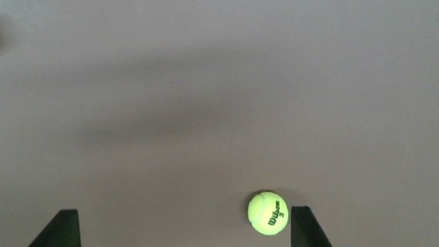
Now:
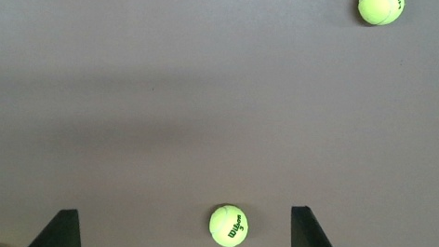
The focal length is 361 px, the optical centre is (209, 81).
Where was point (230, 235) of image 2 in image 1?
[270, 223]
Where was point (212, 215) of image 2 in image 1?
[250, 204]
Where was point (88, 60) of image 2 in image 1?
[101, 61]
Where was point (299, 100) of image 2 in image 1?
[328, 73]
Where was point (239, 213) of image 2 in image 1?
[277, 200]
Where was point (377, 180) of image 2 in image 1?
[424, 149]
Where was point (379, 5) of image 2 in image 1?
out of view
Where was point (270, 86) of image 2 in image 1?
[293, 62]
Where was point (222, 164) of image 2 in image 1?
[254, 150]
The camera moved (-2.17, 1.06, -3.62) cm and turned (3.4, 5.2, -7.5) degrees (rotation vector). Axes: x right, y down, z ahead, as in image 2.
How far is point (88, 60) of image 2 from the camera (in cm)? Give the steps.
Same point in image 1: (101, 61)
Lens distortion: small
With the camera's turn undone = (101, 61) rotated by (-3.4, -5.2, 7.5) degrees = (67, 66)
Disparity in x = 67 − 88 = -21 px
Pixels from centre = 67 − 209 = -142 px
Depth = (focal length × move right − pixels from centre × move ahead) ÷ disparity = (361 × (-2.17) − (-142) × (-3.62)) ÷ (-21) = (-783.37 − 514.04) ÷ (-21) = -1297.41 ÷ (-21) = 61.8 cm
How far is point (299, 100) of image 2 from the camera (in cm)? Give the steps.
Same point in image 1: (328, 73)
Lens distortion: small
With the camera's turn undone = (328, 73) rotated by (-3.4, -5.2, 7.5) degrees = (292, 107)
Disparity in x = 292 − 299 = -7 px, too small to triangulate
Depth by eye ≈ 62.8 cm
